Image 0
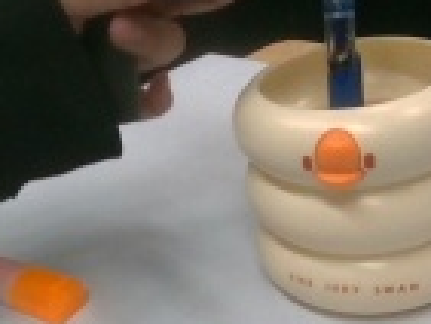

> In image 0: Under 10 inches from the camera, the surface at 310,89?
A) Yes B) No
B
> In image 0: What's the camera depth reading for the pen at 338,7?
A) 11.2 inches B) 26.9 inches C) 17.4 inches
A
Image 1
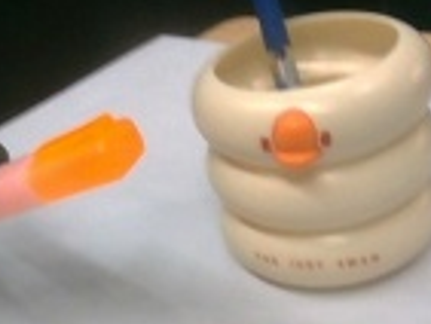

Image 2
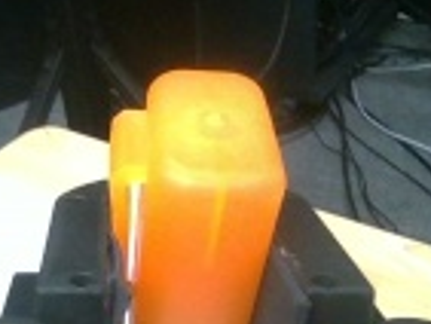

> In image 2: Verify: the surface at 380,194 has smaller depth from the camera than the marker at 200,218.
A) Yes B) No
B
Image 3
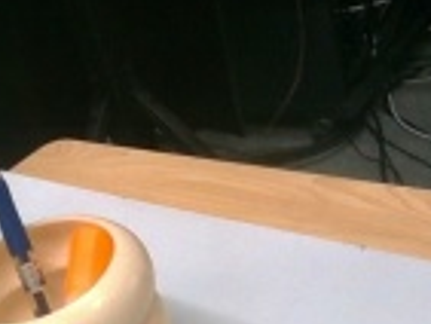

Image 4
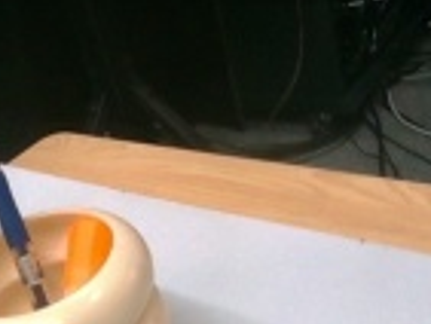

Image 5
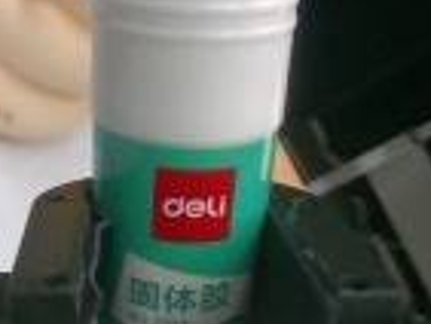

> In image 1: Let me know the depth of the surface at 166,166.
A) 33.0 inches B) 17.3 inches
B
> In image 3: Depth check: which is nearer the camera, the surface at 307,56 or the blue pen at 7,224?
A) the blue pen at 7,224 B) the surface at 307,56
A
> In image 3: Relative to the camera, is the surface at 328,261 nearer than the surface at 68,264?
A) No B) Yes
A
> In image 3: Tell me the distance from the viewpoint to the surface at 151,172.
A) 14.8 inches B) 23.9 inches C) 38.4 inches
B
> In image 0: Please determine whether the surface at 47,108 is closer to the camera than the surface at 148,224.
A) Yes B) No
A
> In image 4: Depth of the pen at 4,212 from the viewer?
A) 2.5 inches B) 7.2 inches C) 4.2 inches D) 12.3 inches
D
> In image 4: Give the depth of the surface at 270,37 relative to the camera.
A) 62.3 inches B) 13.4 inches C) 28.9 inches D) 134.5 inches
A
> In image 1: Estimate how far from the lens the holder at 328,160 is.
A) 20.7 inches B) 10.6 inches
B
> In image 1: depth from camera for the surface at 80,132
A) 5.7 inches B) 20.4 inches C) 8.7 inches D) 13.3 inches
C
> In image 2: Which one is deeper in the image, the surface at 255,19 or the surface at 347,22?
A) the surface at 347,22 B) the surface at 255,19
A
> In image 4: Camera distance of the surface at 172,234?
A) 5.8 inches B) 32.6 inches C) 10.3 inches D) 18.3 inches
D
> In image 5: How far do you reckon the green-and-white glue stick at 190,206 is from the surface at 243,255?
0.5 inches
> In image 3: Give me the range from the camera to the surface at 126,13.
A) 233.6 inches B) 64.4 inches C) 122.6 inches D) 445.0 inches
B
